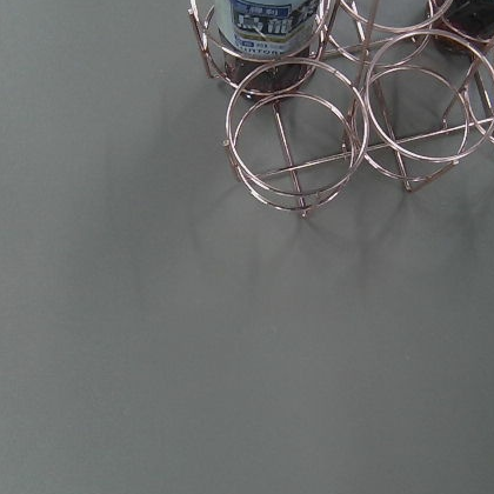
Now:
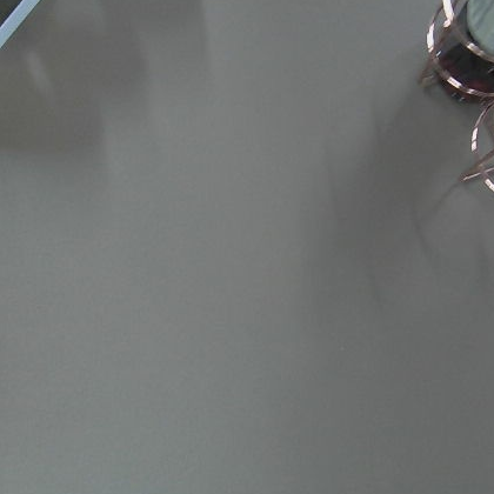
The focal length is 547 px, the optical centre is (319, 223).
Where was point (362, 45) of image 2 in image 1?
[158, 34]
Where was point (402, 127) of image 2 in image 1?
[189, 122]
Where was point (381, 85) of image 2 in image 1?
[173, 77]
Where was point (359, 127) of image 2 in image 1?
[143, 118]
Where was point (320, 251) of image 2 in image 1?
[84, 242]
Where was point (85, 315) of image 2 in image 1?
out of view
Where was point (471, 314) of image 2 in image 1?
[235, 319]
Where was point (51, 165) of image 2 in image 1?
out of view
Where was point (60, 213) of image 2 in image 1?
out of view
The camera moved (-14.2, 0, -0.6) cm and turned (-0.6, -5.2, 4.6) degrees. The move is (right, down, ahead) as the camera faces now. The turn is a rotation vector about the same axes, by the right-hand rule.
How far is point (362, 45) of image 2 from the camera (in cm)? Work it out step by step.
In image 1: (158, 34)
Lens distortion: small
With the camera's turn undone = (158, 34) rotated by (0.6, 5.2, -4.6) degrees = (196, 43)
Parallax in x = 196 - 362 = -166 px
Pixels from centre = 196 - 319 = -123 px
Depth = (focal length × move right - pixels from centre × move ahead) / parallax = (547 × (-14.2) - (-123) × (-0.6)) / (-166) = (-7767.4 - 73.8) / (-166) = -7841.2 / (-166) = 47.2 cm
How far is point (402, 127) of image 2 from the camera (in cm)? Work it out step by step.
In image 1: (189, 122)
Lens distortion: small
With the camera's turn undone = (189, 122) rotated by (0.6, 5.2, -4.6) degrees = (233, 127)
Parallax in x = 233 - 402 = -169 px
Pixels from centre = 233 - 319 = -86 px
Depth = (focal length × move right - pixels from centre × move ahead) / parallax = (547 × (-14.2) - (-86) × (-0.6)) / (-169) = (-7767.4 - 51.6) / (-169) = -7819 / (-169) = 46.3 cm
